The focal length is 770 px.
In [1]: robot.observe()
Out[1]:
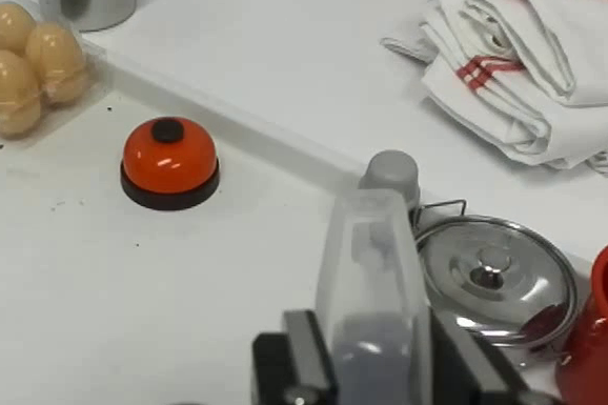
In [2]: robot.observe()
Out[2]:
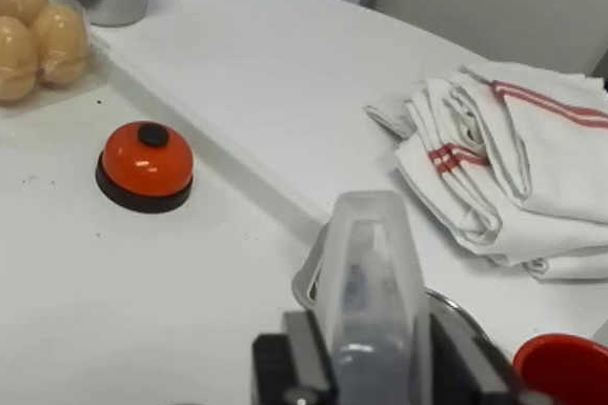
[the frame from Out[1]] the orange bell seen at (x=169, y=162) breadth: 6.5 cm
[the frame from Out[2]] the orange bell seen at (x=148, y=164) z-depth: 52.3 cm
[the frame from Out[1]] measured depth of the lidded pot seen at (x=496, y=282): 42.8 cm
